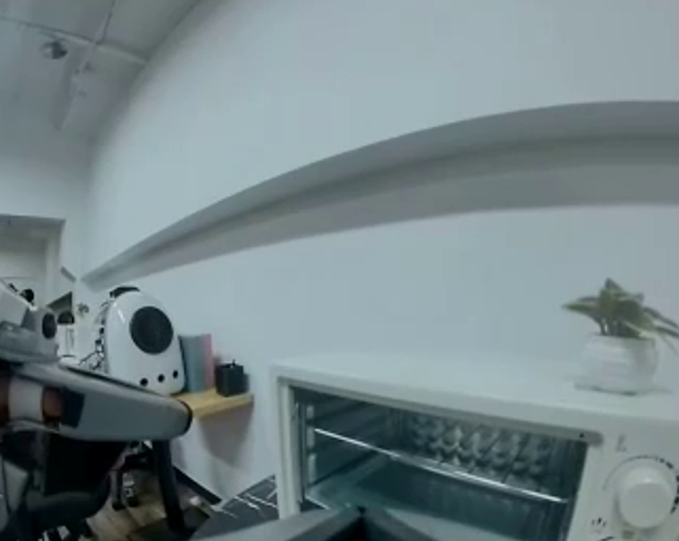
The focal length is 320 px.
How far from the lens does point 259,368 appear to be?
3.913ft

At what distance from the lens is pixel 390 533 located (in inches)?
2.74

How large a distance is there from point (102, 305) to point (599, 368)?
4.868 ft

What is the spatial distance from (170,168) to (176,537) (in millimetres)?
1777

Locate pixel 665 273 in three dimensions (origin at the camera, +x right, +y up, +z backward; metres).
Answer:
(0.672, 0.037, -0.484)

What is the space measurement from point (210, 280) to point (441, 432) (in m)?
1.288

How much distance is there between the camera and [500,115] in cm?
61.7

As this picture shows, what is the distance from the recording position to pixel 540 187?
682 mm

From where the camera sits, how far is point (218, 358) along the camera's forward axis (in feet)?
4.512

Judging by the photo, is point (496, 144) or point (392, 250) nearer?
point (496, 144)

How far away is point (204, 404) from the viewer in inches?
41.77

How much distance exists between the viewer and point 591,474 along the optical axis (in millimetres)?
144

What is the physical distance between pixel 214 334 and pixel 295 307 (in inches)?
21.40

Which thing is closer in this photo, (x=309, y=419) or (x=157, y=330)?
(x=309, y=419)

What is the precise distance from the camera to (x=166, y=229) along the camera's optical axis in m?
1.522

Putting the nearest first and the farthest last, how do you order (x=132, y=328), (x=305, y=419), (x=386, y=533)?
(x=386, y=533) → (x=305, y=419) → (x=132, y=328)

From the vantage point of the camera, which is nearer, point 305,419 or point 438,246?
point 305,419

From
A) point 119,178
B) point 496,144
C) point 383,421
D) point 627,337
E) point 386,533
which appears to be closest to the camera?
point 386,533

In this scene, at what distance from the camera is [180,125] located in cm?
154.5

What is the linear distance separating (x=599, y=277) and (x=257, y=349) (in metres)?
1.132

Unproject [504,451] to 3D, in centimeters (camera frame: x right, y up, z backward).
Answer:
(25.2, -26.7, -39.2)

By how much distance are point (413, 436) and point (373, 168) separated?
73.5 centimetres

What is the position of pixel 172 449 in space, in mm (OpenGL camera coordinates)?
(-1099, -1073, -1710)
